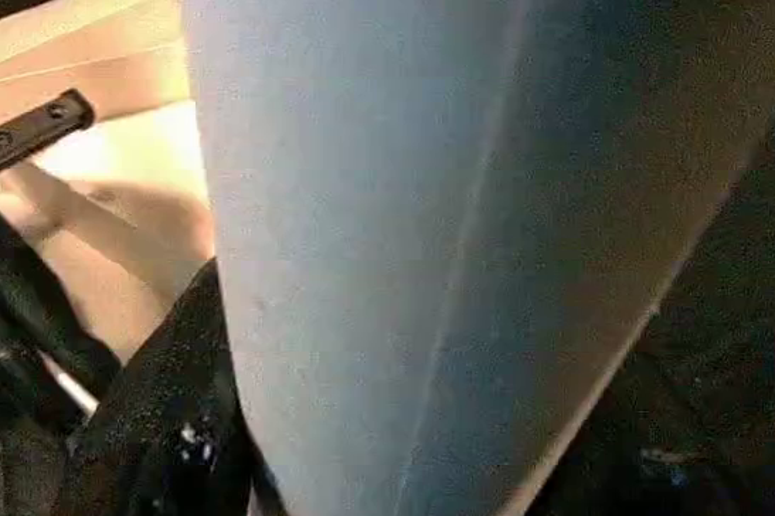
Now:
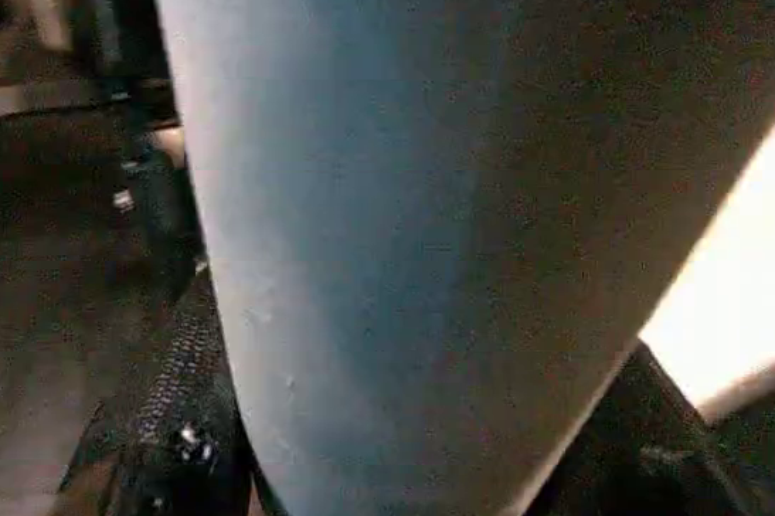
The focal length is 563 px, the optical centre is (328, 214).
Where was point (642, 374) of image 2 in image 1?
on the gripper
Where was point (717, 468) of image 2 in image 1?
on the gripper
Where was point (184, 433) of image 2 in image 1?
on the gripper
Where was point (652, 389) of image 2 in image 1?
on the gripper
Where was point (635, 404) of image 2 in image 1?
on the gripper
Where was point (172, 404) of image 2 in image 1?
on the gripper
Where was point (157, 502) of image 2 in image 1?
on the gripper
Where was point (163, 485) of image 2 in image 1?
on the gripper
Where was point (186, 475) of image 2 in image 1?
on the gripper
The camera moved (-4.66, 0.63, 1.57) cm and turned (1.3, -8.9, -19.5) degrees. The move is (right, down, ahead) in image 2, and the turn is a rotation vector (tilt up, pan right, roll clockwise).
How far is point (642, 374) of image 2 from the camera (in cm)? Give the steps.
In image 1: it moves with the camera, so can't triangulate
Depth by eye ≈ 7.4 cm
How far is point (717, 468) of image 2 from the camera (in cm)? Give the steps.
In image 1: it moves with the camera, so can't triangulate
Depth by eye ≈ 6.3 cm
